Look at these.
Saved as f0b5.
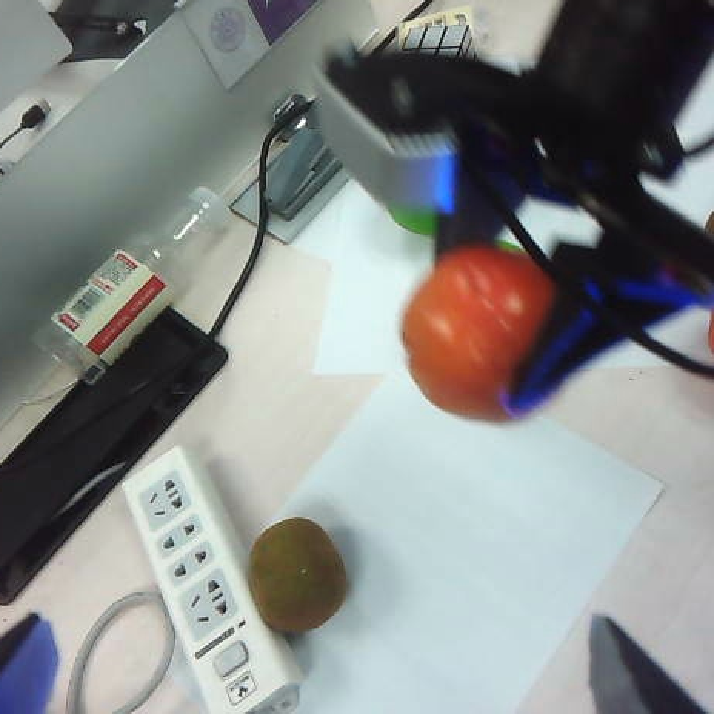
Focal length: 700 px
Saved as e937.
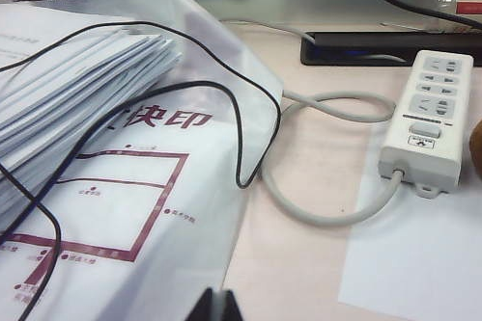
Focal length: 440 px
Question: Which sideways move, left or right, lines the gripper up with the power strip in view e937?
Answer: right

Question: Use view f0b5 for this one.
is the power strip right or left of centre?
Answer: left

